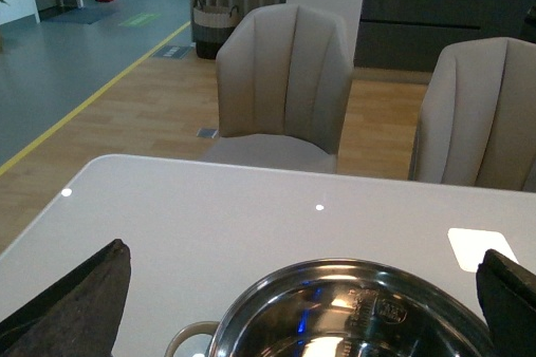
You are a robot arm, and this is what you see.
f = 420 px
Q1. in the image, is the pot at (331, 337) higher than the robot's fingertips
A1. no

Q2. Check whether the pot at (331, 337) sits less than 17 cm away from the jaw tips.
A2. no

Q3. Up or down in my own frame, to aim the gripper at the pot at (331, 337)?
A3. down

